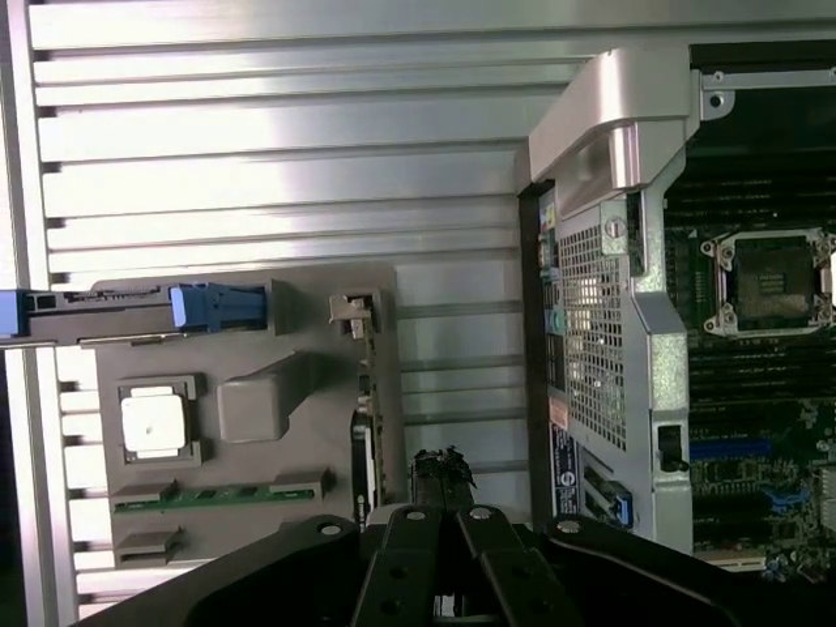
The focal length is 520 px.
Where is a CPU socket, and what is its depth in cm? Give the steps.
Pixel: (773, 280)
Edge pixels: (767, 232), (772, 335)
Size in pixels = sqrt((772 - 767)**2 + (335 - 232)**2) = 103 px
Actual size ~ 7.4 cm
Distance = focal length * actual size / size in pixels = 520 * 7.4 / 103 = 37.4 cm
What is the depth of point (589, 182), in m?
0.274
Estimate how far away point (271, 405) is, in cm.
23.3
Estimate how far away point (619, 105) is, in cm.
21.5
